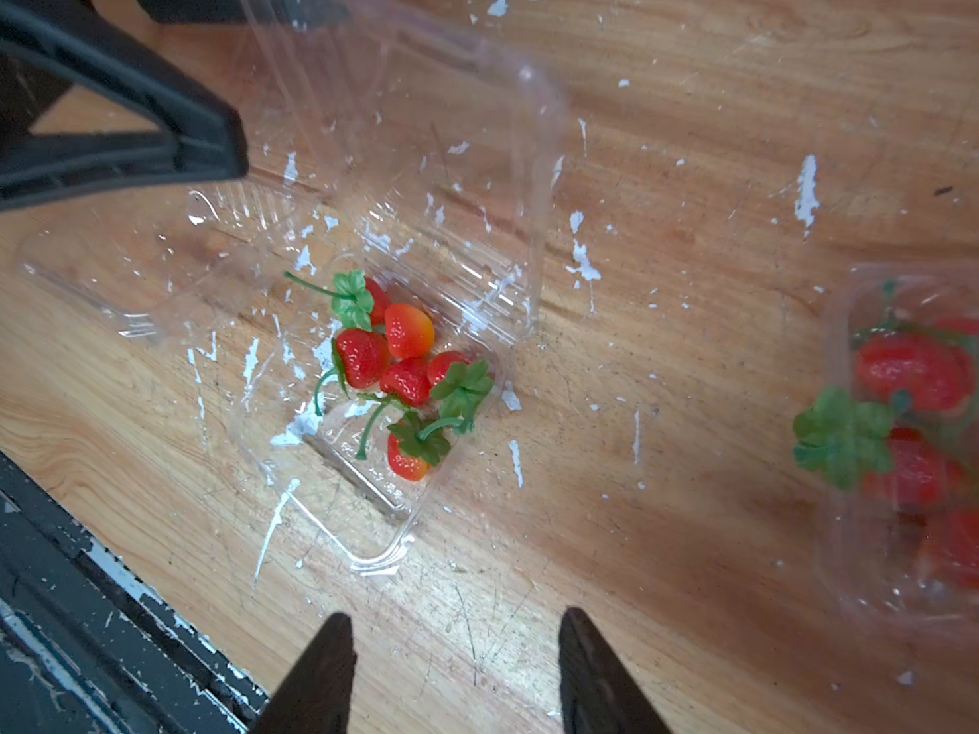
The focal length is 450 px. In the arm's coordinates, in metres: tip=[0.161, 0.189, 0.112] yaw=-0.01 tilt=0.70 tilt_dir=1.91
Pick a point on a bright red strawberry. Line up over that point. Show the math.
Bright red strawberry: at (359, 345)
Where the gripper would land: (529, 557)
Error right in the picture ~ -0.071 m
Error up in the picture ~ 0.086 m
Picture right, in the arm's axes = (cos(yaw), sin(yaw)) = (cos(-0.01), sin(-0.01)) = (1.000, -0.010)
Picture up, in the arm's axes = (-sin(yaw), cos(yaw)) = (0.010, 1.000)
Move = error right * picture right + error up * picture up = -0.071 * (1.000, -0.010) + 0.086 * (0.010, 1.000) = (-0.070, 0.087) m
Target = tip + move = (0.161, 0.189) + (-0.070, 0.087) = (0.091, 0.276) m
Distance to move = sqrt((-0.070)**2 + 0.087**2) = 0.112 m
Lined up before moving (within 0.02 m)? 0.112 >= 0.02, so no
